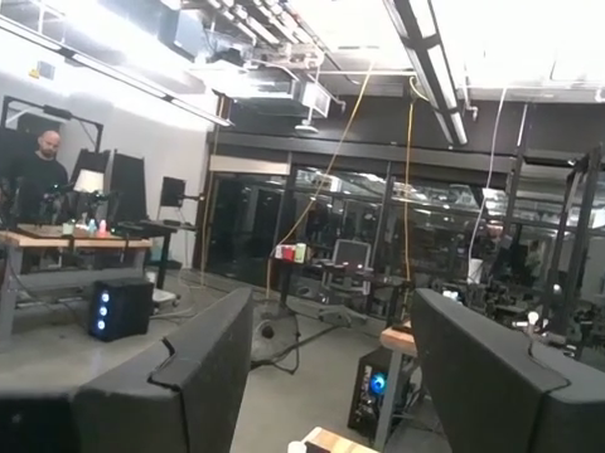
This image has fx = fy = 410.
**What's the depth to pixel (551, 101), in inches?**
168.0

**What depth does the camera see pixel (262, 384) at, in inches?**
123.7

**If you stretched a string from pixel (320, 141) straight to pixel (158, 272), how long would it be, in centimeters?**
257.6

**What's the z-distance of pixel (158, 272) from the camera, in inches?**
186.6

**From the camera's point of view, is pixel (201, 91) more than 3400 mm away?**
Yep

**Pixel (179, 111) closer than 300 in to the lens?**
Yep

